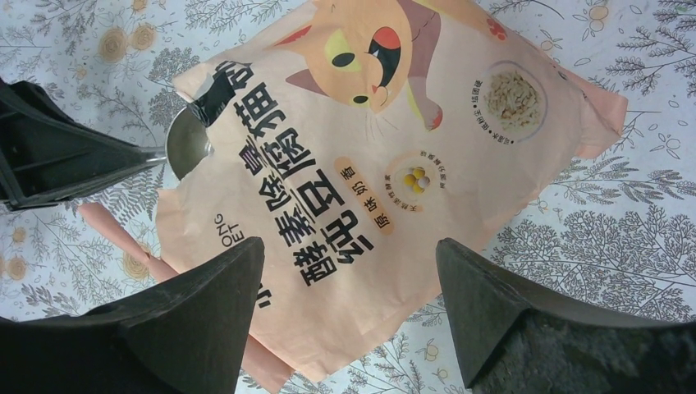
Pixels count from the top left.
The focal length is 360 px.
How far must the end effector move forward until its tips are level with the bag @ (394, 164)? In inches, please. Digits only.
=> 2.7
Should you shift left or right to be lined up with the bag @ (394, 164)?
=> right
